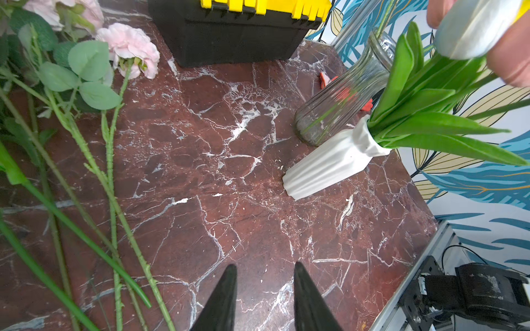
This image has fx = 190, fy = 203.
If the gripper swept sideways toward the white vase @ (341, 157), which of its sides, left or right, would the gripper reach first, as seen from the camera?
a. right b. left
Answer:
b
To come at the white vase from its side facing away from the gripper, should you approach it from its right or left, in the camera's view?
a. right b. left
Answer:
a
